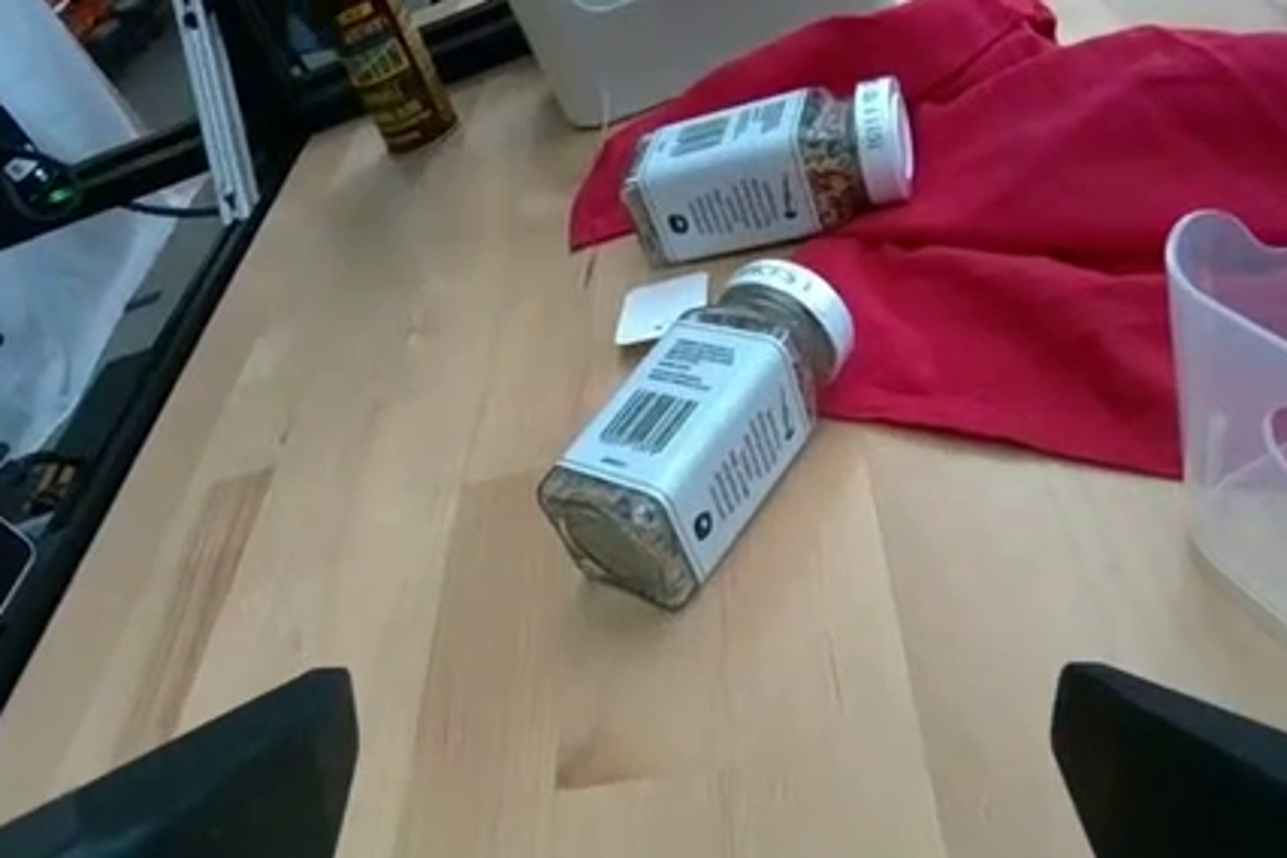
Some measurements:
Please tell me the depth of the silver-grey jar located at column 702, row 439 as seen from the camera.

Along the camera's viewing axis, the silver-grey jar located at column 702, row 439 is 26.8 cm out.

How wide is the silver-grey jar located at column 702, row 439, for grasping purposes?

The span of the silver-grey jar located at column 702, row 439 from edge to edge is 5.4 cm.

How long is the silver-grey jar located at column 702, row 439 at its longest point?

A ruler laid along the silver-grey jar located at column 702, row 439 would read about 11.3 cm.

